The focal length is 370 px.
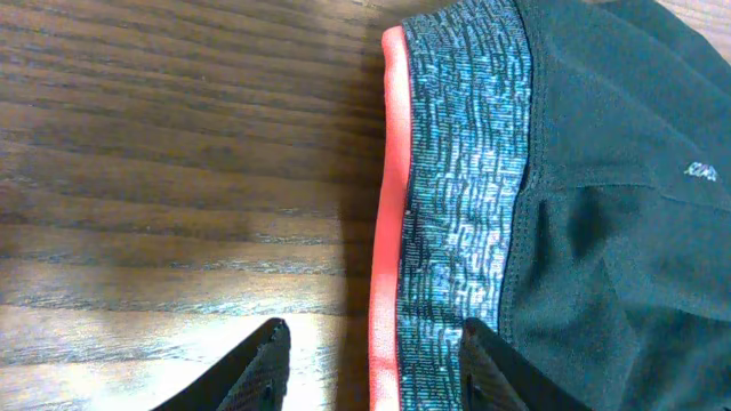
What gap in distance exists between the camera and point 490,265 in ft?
0.431

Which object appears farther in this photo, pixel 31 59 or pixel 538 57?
pixel 538 57

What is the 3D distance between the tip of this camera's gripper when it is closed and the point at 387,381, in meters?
0.035

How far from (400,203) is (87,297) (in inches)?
3.86

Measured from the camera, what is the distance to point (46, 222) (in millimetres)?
104

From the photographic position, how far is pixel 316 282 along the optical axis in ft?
0.442

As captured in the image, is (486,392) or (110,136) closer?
(486,392)

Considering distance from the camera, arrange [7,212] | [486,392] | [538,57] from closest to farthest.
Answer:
[486,392] → [7,212] → [538,57]

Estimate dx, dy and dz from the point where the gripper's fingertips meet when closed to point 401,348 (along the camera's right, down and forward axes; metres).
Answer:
(0.012, 0.013, 0.026)

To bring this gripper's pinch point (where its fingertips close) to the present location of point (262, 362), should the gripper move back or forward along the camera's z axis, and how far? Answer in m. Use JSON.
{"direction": "back", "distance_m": 0.023}

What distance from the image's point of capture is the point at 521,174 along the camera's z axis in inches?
5.31

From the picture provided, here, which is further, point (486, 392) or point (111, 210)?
point (111, 210)

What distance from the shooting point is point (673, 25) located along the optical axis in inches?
7.93

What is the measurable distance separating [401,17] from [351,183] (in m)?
0.069

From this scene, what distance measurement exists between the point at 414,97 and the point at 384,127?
26 mm

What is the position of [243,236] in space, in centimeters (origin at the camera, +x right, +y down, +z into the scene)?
(-4.2, 1.0, 12.4)

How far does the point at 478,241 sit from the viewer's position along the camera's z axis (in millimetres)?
129

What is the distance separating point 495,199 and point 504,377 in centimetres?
7.7

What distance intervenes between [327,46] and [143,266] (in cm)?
9.6

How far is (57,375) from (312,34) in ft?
0.434

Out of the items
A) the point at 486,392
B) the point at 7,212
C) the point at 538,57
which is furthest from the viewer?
the point at 538,57

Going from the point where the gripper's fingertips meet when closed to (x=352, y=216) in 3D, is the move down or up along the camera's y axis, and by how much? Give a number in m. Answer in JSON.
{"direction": "up", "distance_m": 0.030}

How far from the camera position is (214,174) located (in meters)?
0.120

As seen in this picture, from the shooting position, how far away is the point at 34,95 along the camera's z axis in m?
0.102

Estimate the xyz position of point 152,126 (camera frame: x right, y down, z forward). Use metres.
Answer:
(-0.066, -0.025, 0.113)

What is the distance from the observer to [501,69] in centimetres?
13.0

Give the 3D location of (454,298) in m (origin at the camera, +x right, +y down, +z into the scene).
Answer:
(0.029, 0.031, 0.126)
